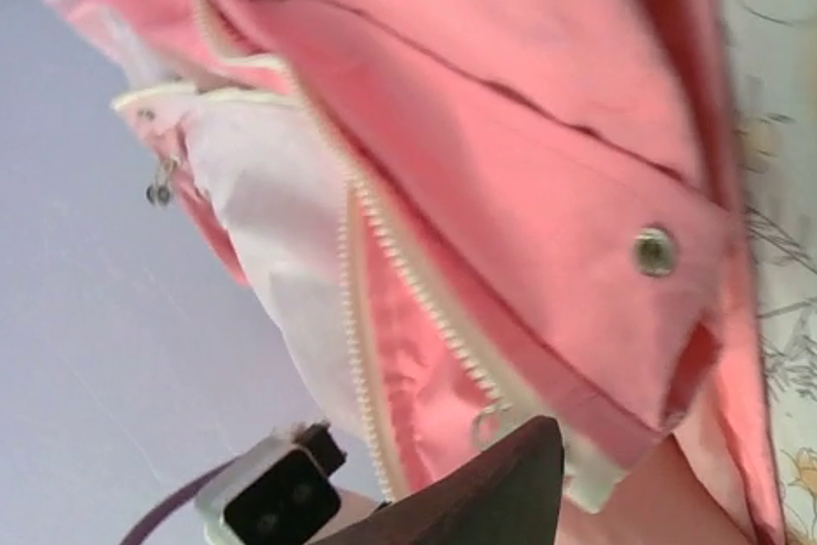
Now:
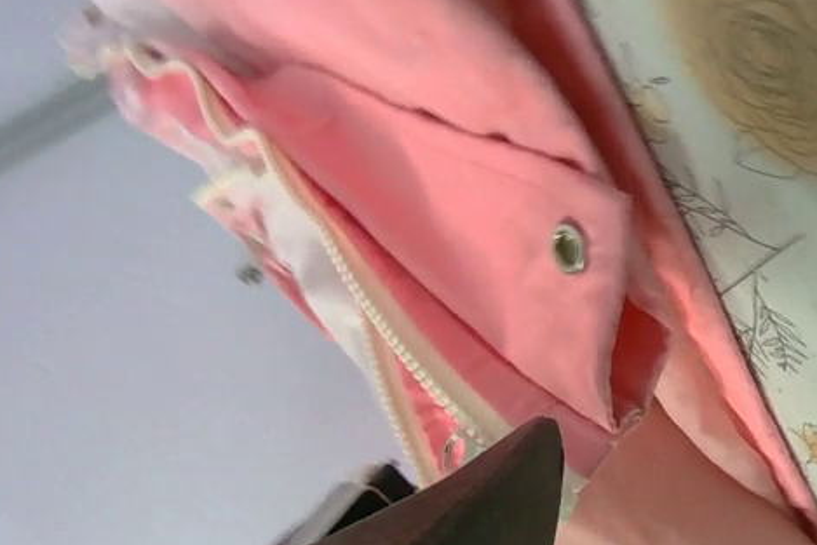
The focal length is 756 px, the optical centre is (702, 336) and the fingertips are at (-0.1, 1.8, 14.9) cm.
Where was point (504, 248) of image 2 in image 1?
[566, 236]
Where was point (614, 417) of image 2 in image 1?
[661, 416]
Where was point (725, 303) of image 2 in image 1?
[762, 326]
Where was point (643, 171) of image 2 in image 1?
[730, 193]
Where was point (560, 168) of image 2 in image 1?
[658, 174]
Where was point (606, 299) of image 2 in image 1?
[686, 307]
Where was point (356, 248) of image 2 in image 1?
[391, 203]
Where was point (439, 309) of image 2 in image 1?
[475, 281]
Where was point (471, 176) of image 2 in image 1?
[541, 160]
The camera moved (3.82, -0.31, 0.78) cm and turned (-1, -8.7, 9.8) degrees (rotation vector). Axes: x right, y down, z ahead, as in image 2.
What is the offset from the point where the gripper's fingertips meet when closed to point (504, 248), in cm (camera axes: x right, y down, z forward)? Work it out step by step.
In image 1: (566, 236)
Lens distortion: small
Without the rotation = (566, 236) rotated by (1, 8.7, -9.8) degrees = (666, 239)
Disparity in x = 666 − 504 = 162 px
Pixels from centre = 666 − 702 = -36 px
Depth = (focal length × move right − pixels from centre × move ahead) ÷ disparity = (756 × 3.82 − (-36) × 0.78) ÷ 162 = (2887.92 − (-28.08)) ÷ 162 = 2916 ÷ 162 = 18.0 cm
Right of the camera = (x − centre x) × depth ÷ focal length = (504 − 702) × 18.0 ÷ 756 = -4.7 cm
Down from the camera = (y − centre y) × depth ÷ focal length = (248 − 336) × 18.0 ÷ 756 = -2.1 cm
From the fingertips = (right, down, depth) − fingertips = (-4.7, -2.1, 18.0) − (-0.1, 1.8, 14.9) = (-4.6, -3.9, 3.1) cm
Would the fingertips close on that exact spot? no
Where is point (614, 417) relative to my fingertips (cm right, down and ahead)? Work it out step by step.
In image 1: (661, 416)
Lens distortion: small
Without the rotation = (661, 416) rotated by (1, 8.7, -9.8) degrees = (789, 399)
Disparity in x = 789 − 614 = 175 px
Pixels from centre = 789 − 702 = 87 px
Depth = (focal length × move right − pixels from centre × move ahead) ÷ disparity = (756 × 3.82 − 87 × 0.78) ÷ 175 = (2887.92 − 67.86) ÷ 175 = 2820.06 ÷ 175 = 16.1 cm
Right of the camera = (x − centre x) × depth ÷ focal length = (614 − 702) × 16.1 ÷ 756 = -1.9 cm
Down from the camera = (y − centre y) × depth ÷ focal length = (417 − 336) × 16.1 ÷ 756 = 1.7 cm
From the fingertips = (right, down, depth) − fingertips = (-1.9, 1.7, 16.1) − (-0.1, 1.8, 14.9) = (-1.8, -0.1, 1.2) cm
Would the fingertips close on that exact spot? maybe
